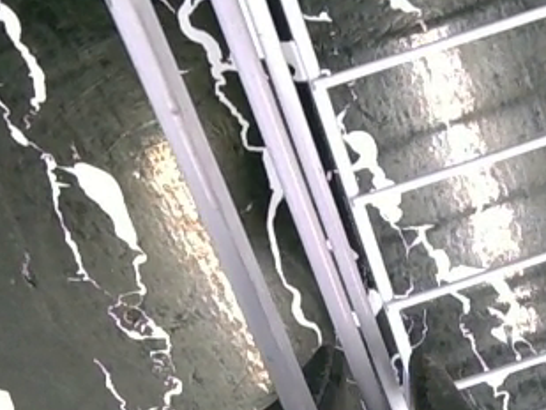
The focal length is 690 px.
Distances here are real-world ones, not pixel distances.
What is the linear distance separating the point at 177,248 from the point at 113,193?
0.072 feet

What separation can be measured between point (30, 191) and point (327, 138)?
0.258ft

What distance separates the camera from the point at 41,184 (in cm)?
19.3

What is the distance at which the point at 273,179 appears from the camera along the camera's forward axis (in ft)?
0.630

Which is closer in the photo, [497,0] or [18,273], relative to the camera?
[497,0]

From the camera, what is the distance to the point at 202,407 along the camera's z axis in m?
0.212

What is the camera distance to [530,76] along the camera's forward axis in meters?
0.184

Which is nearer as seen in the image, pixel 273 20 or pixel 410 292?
pixel 273 20

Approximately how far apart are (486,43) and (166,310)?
11.6cm

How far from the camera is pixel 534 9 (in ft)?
0.587

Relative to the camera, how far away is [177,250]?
19.8 cm

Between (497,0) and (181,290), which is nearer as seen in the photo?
(497,0)

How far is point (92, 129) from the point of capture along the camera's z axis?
0.189 meters

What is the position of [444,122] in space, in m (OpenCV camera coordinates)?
(0.047, -0.023, 0.187)

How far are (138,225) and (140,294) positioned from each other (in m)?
0.020

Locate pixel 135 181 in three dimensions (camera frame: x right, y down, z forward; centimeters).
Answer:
(-3.6, -0.6, 19.2)

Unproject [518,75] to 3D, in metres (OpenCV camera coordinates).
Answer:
(0.067, -0.036, 0.184)

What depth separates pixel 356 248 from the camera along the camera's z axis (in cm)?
19.7

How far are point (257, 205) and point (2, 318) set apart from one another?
0.254 feet

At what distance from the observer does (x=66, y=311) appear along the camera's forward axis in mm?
203

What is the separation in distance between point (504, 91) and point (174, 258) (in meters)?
0.102
